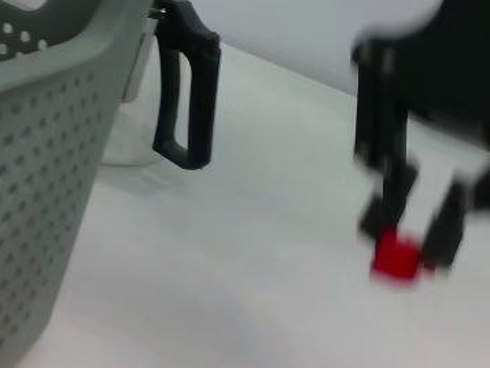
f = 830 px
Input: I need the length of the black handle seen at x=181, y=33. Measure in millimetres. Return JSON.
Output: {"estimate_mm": 108}
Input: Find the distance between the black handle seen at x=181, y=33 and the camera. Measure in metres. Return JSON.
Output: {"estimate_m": 0.522}
